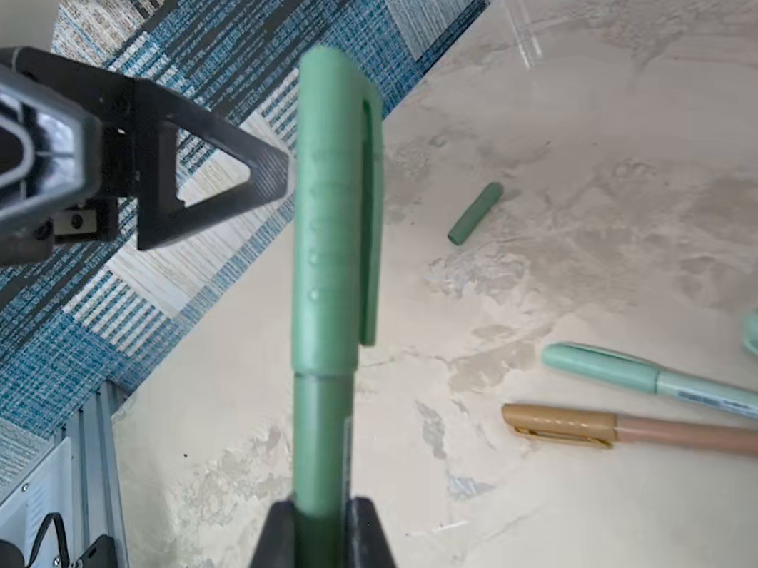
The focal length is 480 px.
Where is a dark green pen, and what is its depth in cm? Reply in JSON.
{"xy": [321, 430], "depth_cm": 8.6}
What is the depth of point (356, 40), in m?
0.615
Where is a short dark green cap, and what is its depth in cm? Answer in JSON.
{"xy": [474, 214], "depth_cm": 38.9}
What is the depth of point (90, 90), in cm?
18.3
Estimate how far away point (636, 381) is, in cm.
24.9
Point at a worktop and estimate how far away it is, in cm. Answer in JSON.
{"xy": [681, 542], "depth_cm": 21.0}
